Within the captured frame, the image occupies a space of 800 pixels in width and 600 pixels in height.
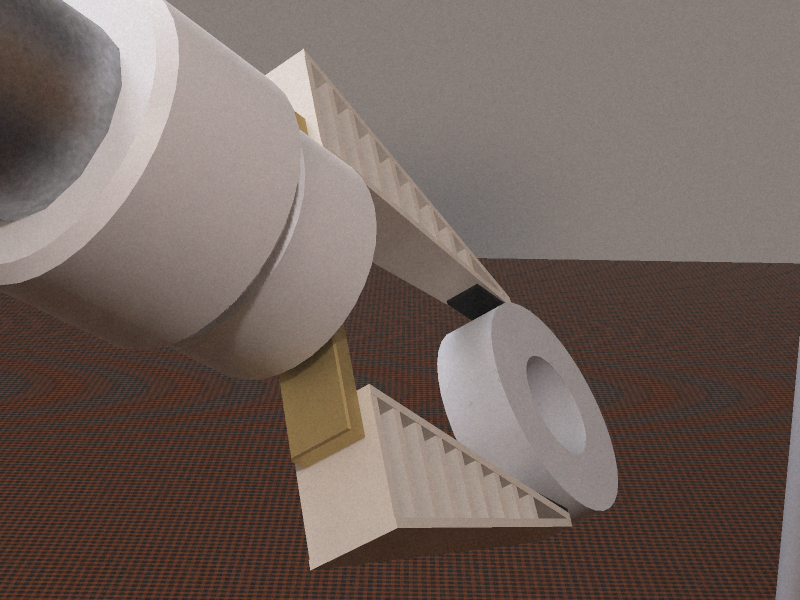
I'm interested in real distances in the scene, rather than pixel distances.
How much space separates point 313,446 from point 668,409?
2.677 metres

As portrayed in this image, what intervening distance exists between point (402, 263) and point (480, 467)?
0.076m

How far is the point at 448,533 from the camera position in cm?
31.8

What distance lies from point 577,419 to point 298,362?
0.136 m

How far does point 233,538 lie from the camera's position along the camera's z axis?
2.253 meters

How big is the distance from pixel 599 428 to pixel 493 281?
57 mm

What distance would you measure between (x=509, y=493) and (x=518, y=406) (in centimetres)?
3.2

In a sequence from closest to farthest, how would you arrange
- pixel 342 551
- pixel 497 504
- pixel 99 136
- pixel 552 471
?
pixel 99 136
pixel 342 551
pixel 497 504
pixel 552 471

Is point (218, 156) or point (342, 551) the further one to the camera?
point (342, 551)

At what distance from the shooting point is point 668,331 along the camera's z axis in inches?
137.43

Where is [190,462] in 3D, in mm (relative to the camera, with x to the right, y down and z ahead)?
(-393, 305, 2576)

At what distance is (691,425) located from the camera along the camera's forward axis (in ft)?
9.230

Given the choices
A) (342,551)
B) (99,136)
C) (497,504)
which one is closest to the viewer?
(99,136)

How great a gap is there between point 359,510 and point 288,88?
0.410ft

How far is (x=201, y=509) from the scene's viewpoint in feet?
7.760

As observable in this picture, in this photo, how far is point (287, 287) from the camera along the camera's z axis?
29.1 cm

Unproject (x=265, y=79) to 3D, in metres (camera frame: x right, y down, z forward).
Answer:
(-0.028, -0.047, 0.290)

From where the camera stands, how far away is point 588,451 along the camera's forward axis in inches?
16.11

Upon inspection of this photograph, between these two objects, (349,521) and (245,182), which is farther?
(349,521)

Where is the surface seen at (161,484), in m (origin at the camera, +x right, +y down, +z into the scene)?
(-0.429, 0.332, 2.470)

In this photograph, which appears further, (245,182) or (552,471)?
(552,471)

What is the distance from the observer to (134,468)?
2542 mm

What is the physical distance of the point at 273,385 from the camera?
302.5 cm
